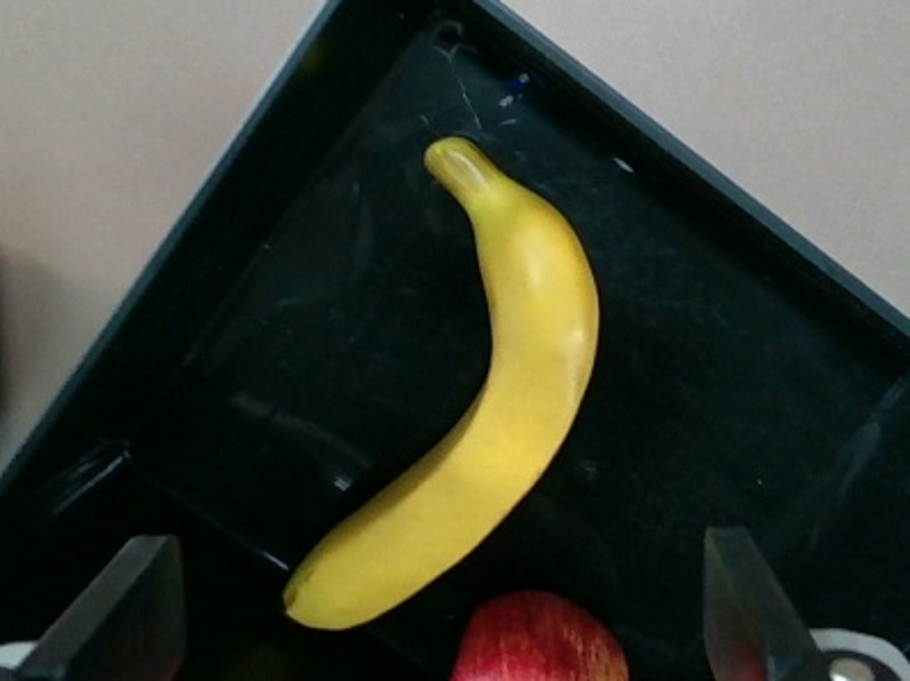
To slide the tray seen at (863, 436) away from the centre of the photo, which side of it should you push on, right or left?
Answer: left
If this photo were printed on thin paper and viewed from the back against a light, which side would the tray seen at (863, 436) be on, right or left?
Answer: left
